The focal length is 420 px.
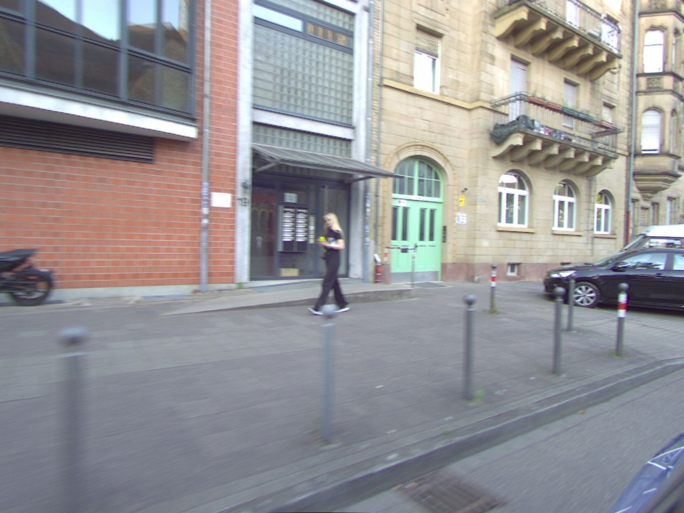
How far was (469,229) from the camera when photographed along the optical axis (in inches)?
541

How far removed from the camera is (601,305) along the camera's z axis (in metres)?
10.5

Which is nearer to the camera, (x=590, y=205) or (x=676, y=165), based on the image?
(x=590, y=205)

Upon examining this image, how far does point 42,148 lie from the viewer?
7.12m

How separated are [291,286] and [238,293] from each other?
1.28 meters

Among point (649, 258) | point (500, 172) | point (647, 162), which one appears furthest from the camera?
point (647, 162)

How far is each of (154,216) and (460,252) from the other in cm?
923

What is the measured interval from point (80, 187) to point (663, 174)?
77.3 ft

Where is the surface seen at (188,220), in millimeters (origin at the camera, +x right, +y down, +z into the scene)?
(-3199, -719, 8692)

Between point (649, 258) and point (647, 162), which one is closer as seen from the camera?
point (649, 258)

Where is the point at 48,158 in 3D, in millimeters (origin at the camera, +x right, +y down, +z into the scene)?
(-5188, -1663, 7224)

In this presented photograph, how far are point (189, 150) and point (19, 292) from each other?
396 centimetres

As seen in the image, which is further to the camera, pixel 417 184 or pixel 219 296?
pixel 417 184

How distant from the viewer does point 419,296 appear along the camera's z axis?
32.2 feet

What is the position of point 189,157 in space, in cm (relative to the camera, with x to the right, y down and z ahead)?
(-318, -199, 866)

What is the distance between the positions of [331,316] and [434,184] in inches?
317

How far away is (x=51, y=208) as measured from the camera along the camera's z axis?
7.28 metres

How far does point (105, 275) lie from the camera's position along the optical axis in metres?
7.84

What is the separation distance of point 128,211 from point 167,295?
5.67ft

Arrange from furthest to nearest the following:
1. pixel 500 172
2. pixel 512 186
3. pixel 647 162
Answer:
pixel 647 162, pixel 512 186, pixel 500 172

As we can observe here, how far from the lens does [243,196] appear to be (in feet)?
30.6

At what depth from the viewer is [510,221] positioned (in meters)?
14.8

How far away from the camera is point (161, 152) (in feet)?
27.3
